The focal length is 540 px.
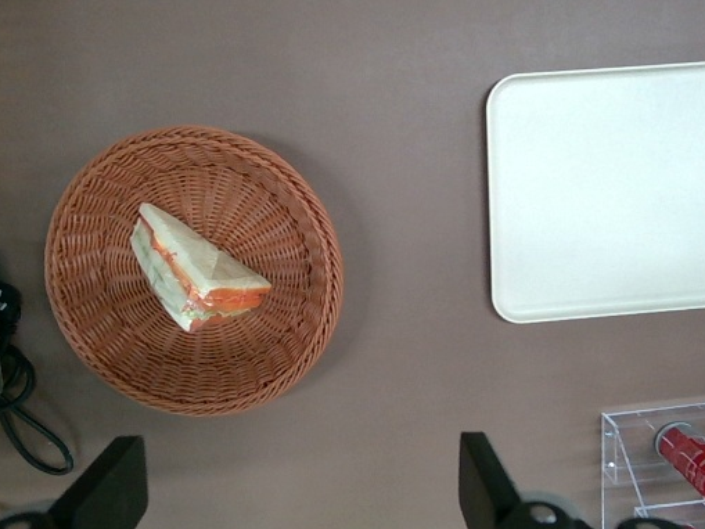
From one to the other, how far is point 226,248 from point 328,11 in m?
0.26

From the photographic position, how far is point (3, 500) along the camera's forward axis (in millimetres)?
649

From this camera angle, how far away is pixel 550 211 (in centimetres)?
57.3

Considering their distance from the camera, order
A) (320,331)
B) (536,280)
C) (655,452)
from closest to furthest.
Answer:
1. (320,331)
2. (536,280)
3. (655,452)

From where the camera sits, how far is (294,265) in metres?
0.57

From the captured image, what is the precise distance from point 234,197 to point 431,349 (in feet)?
0.90

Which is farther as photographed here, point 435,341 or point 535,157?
point 435,341

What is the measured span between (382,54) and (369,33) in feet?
0.08

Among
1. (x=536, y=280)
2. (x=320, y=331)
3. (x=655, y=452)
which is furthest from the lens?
(x=655, y=452)

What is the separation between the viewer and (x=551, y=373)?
61.5 centimetres

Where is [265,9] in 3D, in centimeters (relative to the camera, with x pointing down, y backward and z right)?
(-25.5, -53.5, -8.7)

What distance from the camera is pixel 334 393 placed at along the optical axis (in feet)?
2.04

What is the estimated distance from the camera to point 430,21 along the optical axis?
1.760ft

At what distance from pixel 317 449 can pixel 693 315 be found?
46.2cm

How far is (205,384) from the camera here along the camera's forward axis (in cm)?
58.6

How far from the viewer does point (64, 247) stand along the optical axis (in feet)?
1.76

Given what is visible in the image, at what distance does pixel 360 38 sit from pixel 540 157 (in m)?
0.22

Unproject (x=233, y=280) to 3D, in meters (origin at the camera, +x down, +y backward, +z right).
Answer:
(0.015, -0.505, -0.110)

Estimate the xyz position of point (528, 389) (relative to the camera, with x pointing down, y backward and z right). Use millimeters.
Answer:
(146, -619, 206)

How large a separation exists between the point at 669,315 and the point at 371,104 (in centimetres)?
41.2

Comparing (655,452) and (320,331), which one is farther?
(655,452)

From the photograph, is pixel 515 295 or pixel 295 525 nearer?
pixel 515 295

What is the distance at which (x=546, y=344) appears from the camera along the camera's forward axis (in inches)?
23.91
